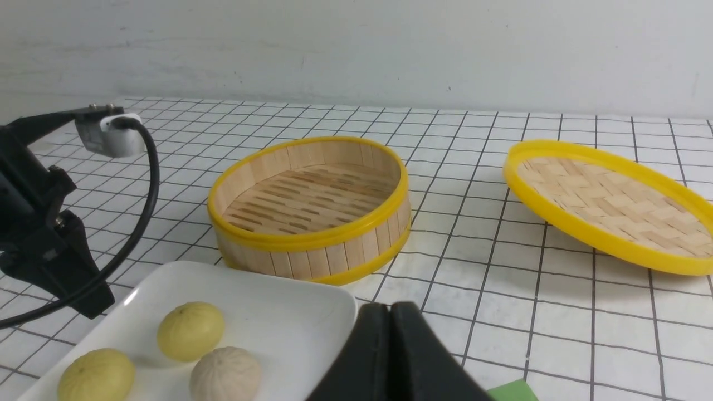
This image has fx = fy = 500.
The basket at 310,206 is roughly 20.8 cm across.
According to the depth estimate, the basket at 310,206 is 57.0 cm from the camera.
